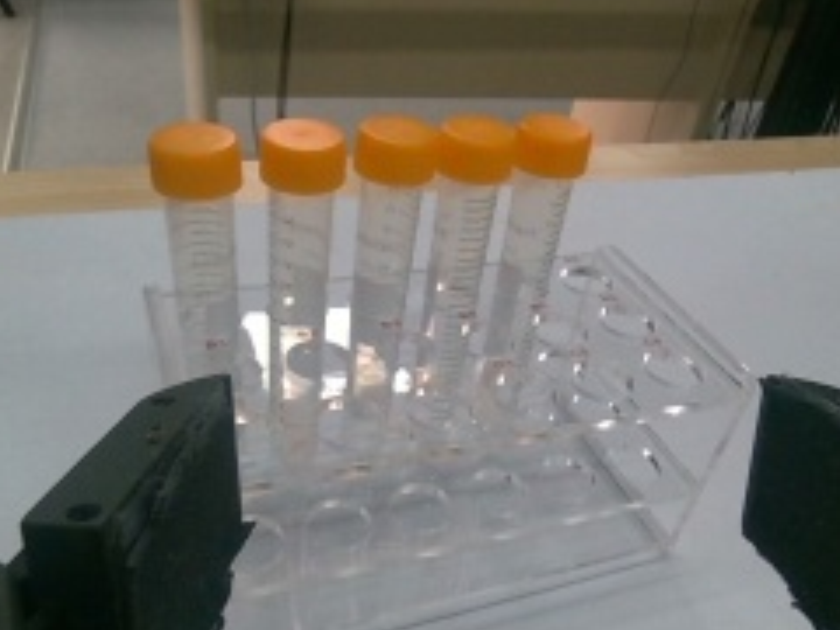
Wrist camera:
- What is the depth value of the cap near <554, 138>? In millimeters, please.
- about 200 mm
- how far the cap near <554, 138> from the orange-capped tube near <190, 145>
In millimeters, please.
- about 93 mm
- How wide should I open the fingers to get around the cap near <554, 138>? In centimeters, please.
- about 1.9 cm
